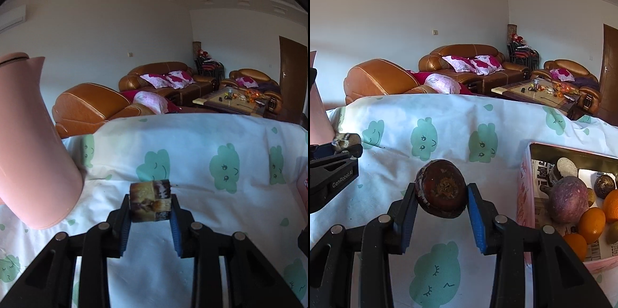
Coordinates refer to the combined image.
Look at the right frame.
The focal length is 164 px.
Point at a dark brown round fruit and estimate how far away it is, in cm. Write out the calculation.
Pixel: (442, 192)
Edge pixels: (441, 159), (441, 217)
Apparent span = 217 − 159 = 58 px
Physical span ≈ 4.0 cm
Depth = focal length × physical span ÷ apparent span = 164 × 4.0 ÷ 58 = 11.3 cm
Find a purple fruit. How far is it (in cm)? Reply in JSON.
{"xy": [568, 199], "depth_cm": 11.3}
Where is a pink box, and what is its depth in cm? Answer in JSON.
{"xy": [525, 196], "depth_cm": 13.4}
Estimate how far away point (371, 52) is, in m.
1.814
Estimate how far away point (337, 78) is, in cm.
167.9
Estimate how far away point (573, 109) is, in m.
1.344
